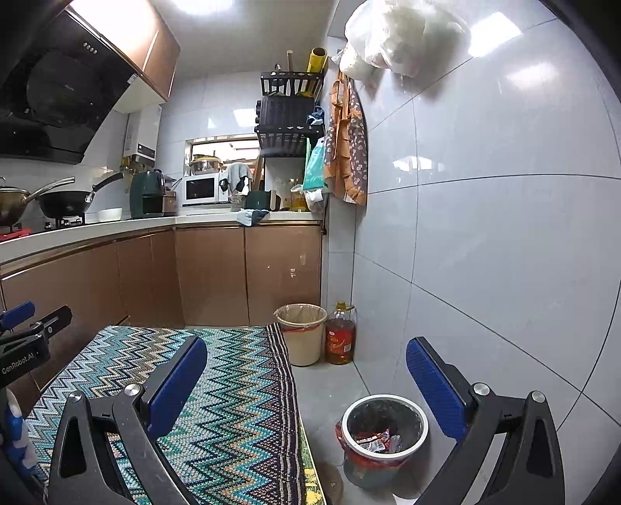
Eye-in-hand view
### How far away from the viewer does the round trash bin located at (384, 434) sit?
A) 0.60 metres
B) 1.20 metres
A) 0.60 metres

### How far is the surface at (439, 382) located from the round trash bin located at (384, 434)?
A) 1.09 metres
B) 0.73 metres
B) 0.73 metres

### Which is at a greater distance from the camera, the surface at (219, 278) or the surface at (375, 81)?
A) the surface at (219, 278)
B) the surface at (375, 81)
A) the surface at (219, 278)

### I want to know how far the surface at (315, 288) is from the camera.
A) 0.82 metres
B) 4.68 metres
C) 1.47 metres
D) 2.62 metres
C) 1.47 metres

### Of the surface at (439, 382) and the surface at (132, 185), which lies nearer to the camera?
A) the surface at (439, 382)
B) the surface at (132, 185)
A) the surface at (439, 382)

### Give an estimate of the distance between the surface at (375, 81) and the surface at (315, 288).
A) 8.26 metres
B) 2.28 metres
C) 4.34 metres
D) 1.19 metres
D) 1.19 metres

